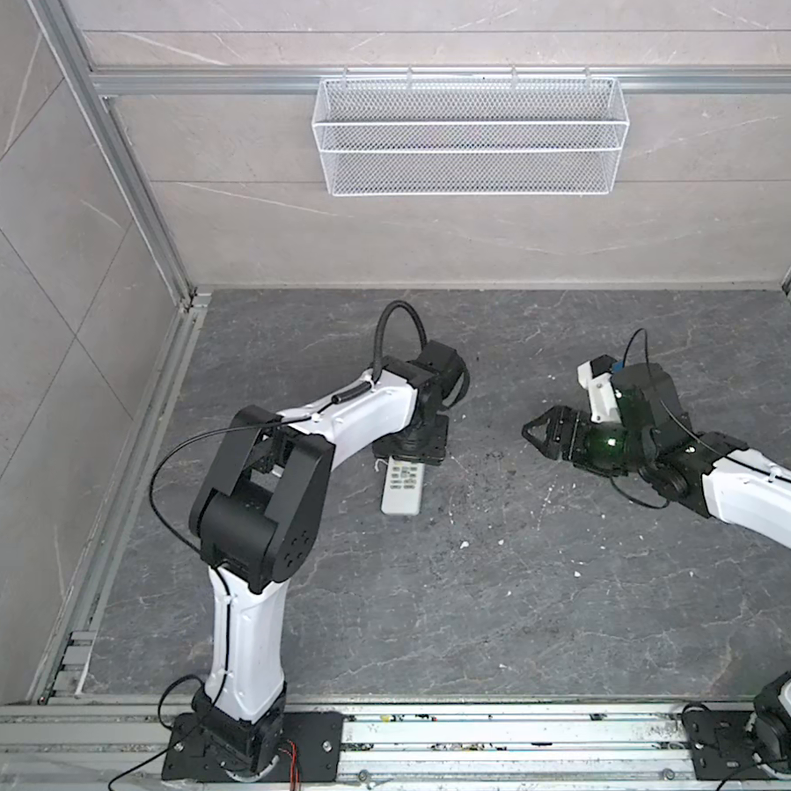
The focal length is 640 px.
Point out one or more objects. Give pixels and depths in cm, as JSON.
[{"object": "white wire mesh basket", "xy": [378, 145], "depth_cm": 89.6}, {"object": "aluminium base rail", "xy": [525, 746], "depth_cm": 76.8}]
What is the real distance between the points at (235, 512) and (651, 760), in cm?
57.4
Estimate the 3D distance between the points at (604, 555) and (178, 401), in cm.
72.8
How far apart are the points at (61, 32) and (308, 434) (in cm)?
70.7
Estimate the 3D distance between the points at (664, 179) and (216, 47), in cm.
72.4
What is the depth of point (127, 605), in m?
0.859
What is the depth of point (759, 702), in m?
0.685
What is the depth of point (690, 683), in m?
0.800
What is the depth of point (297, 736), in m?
0.754
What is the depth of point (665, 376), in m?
0.688
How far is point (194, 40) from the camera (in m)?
0.899
